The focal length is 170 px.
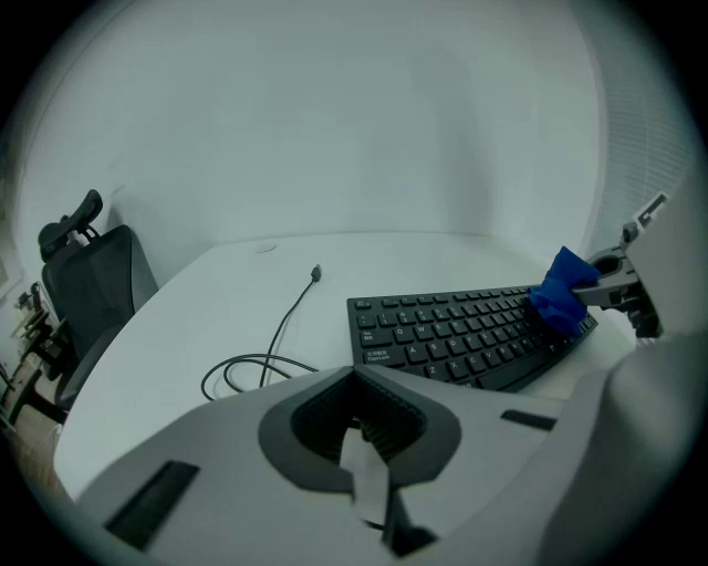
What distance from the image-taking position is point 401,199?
427mm

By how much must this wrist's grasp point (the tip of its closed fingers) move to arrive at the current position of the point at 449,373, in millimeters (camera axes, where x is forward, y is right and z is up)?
(17, 77, -27)

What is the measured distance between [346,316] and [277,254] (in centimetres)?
24.3

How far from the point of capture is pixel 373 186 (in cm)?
40.4

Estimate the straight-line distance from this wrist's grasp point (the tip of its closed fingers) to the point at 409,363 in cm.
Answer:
5.0

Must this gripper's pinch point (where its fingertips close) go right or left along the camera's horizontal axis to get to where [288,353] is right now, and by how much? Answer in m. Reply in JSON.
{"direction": "left", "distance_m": 0.077}

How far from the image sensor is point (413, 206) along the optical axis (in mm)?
439

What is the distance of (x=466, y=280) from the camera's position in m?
0.273

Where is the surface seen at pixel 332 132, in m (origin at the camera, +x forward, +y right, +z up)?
(0.324, -0.055, 0.371)

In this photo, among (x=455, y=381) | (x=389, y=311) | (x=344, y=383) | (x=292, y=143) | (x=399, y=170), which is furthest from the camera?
(x=399, y=170)

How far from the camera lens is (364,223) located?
45.4cm

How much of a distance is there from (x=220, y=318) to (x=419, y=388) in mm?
245

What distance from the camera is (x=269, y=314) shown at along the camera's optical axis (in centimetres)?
20.2

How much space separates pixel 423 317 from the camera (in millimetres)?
160

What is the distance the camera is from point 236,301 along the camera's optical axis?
0.220m

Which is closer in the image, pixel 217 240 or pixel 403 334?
pixel 403 334

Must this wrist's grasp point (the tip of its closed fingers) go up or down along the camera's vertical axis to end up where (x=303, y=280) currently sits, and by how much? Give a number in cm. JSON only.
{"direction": "up", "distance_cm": 5.8}

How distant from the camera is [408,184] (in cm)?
40.7

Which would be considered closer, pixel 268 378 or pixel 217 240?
pixel 268 378

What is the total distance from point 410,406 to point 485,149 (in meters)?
0.671

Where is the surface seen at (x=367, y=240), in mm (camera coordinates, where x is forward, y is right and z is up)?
(412, 32, 108)

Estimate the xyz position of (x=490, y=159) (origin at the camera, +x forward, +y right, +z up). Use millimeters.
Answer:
(371, 433, 395)

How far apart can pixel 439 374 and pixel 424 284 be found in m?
0.159

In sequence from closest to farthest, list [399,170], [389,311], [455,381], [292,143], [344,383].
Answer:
1. [344,383]
2. [455,381]
3. [389,311]
4. [292,143]
5. [399,170]

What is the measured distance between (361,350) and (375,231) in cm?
39.1

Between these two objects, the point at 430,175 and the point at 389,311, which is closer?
the point at 389,311

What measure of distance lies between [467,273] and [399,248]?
157 mm
